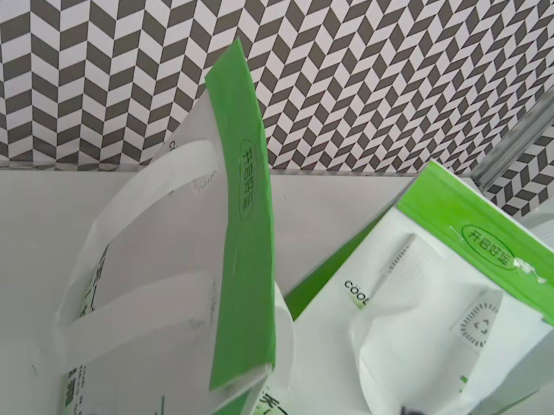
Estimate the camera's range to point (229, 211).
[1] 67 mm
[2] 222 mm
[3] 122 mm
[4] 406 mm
[2]
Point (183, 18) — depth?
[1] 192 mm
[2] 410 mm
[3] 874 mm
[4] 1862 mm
[2]
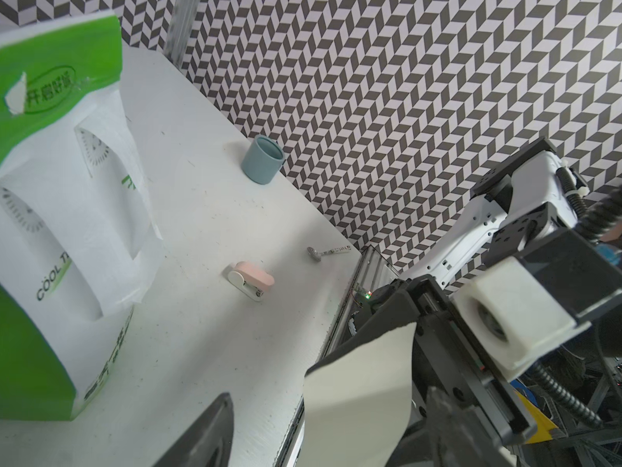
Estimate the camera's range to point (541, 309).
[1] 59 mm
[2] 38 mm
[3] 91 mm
[3]
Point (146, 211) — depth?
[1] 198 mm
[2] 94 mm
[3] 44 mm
[1]
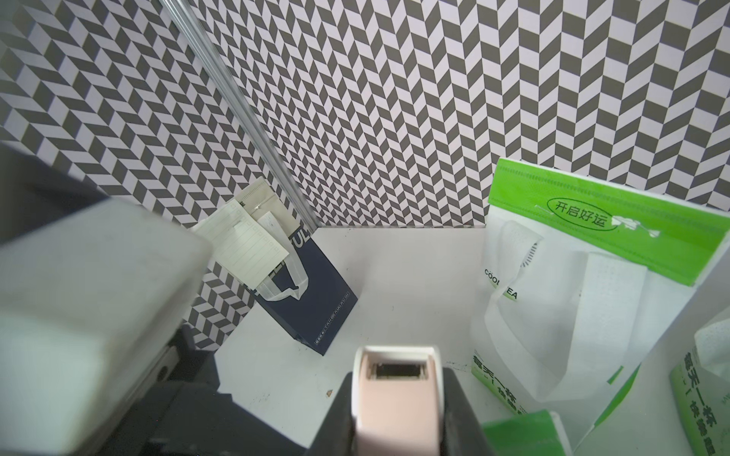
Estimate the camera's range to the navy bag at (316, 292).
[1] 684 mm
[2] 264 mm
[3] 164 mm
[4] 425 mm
[4]
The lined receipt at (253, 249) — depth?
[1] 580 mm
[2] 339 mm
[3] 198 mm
[2]
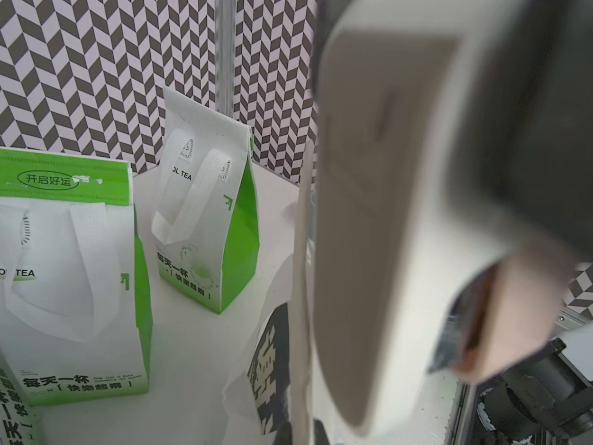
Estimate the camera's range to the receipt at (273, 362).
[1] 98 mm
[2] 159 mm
[2]
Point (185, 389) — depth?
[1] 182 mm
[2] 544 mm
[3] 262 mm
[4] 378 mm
[4]
